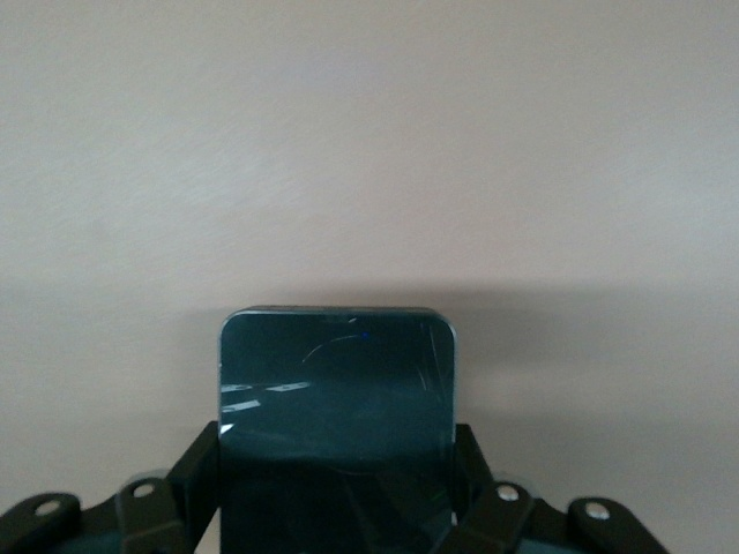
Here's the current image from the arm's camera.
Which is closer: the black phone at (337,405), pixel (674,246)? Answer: the black phone at (337,405)
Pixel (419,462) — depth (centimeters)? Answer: ~13.6 centimeters
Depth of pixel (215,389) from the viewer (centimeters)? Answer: ~17.8 centimeters
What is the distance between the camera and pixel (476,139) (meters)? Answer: ~0.176 meters
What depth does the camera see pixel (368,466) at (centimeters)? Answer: ~13.6 centimeters
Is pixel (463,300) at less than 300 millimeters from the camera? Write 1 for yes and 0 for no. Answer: 1
